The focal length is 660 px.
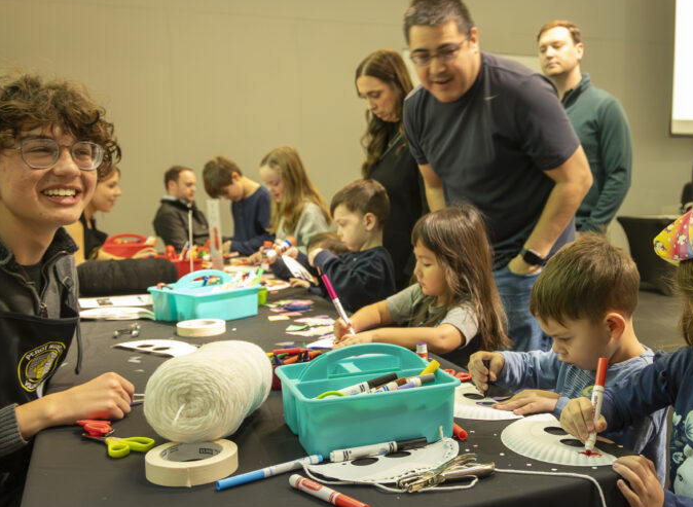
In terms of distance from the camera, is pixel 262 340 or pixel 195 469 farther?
pixel 262 340

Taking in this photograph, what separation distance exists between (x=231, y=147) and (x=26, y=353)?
4433 mm

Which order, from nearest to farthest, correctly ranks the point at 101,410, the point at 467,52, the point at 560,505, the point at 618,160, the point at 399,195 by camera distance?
1. the point at 560,505
2. the point at 101,410
3. the point at 467,52
4. the point at 399,195
5. the point at 618,160

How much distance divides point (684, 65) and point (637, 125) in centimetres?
70

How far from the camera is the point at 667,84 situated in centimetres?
671

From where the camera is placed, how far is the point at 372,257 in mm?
2286

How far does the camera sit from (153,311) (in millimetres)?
1964

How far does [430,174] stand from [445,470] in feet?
5.27

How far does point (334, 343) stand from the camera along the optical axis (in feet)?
4.99

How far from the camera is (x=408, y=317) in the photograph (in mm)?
1954

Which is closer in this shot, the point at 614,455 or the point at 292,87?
the point at 614,455

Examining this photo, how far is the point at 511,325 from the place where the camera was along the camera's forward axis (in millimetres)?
2013

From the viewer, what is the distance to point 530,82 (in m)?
1.95

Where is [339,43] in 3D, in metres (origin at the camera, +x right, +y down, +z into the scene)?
(-0.05, -1.78, 5.69)

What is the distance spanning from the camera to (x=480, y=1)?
605 cm

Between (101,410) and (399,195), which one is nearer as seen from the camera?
(101,410)

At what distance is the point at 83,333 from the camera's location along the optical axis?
1.77m

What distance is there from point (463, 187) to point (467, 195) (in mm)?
33

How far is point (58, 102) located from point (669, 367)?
113 centimetres

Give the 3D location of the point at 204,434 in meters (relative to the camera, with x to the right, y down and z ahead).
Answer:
(-0.19, 0.24, 0.88)

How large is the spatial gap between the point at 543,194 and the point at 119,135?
3.96 meters

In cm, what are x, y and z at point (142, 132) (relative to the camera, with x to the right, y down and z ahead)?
(-157, -93, 521)

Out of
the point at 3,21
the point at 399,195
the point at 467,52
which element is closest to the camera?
the point at 467,52
